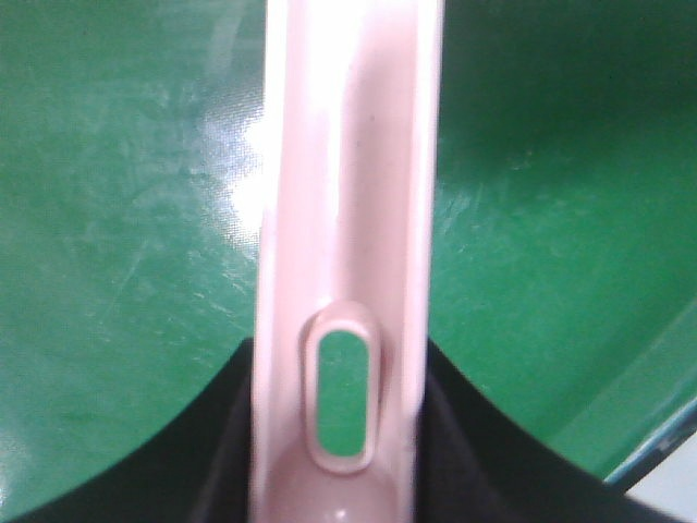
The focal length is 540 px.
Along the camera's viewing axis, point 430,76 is 10.4 centimeters out.
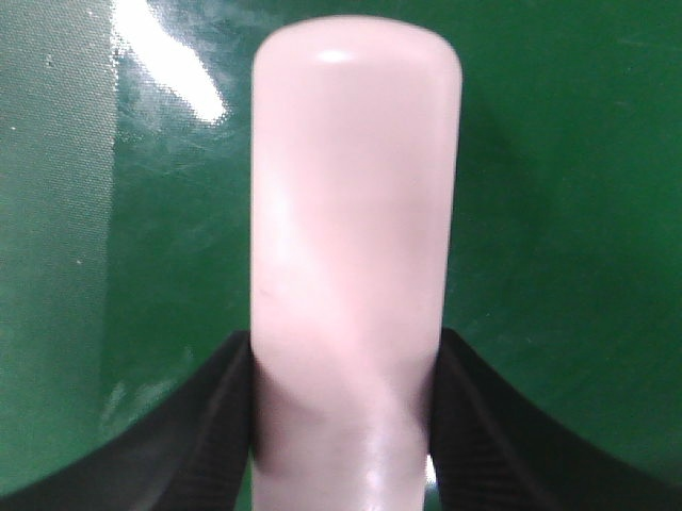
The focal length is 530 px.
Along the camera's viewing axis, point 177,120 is 20.7 centimeters out.
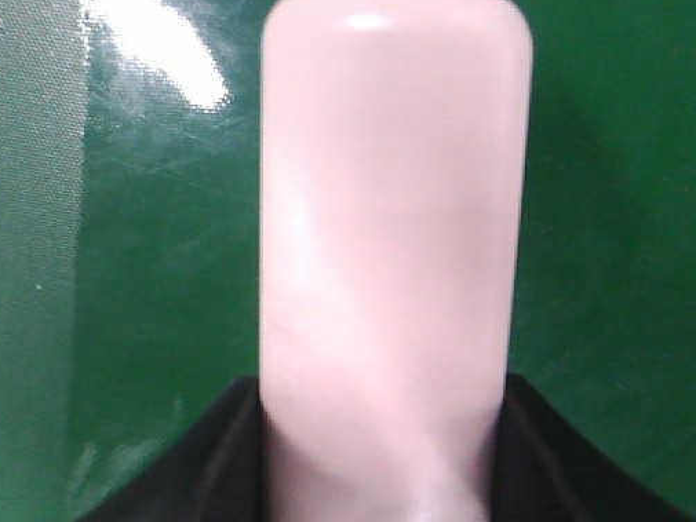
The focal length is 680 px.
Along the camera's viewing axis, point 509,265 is 10.6 centimeters out.
